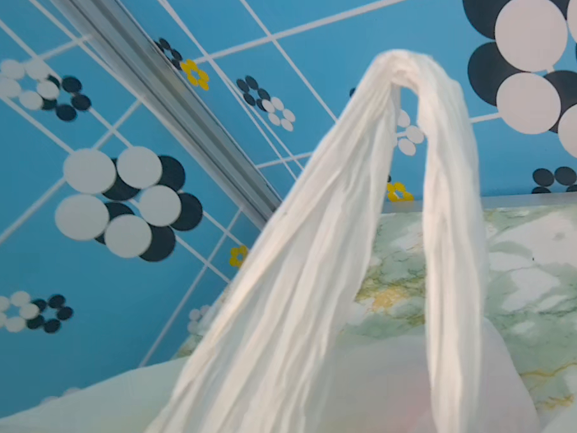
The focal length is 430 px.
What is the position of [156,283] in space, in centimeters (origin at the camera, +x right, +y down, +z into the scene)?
(-14.9, 7.8, 61.7)

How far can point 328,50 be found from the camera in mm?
417

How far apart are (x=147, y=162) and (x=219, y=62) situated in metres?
0.15

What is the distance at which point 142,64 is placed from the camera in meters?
0.58

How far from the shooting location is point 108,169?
23.19 inches

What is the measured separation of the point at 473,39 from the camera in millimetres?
311

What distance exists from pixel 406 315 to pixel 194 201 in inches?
14.83

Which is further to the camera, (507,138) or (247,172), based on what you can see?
(247,172)

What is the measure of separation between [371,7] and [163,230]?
0.39 metres

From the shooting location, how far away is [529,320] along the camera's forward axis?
0.26 meters

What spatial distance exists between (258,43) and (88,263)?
0.985 feet

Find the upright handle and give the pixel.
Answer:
(411, 97)

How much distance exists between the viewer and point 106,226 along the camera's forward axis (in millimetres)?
588

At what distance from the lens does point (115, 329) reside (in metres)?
0.59

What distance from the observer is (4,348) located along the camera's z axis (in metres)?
0.54

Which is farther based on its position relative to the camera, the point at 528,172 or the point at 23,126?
the point at 23,126

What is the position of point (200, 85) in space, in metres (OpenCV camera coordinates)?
(-0.096, -0.151, 0.588)

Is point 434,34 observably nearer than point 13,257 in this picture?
Yes
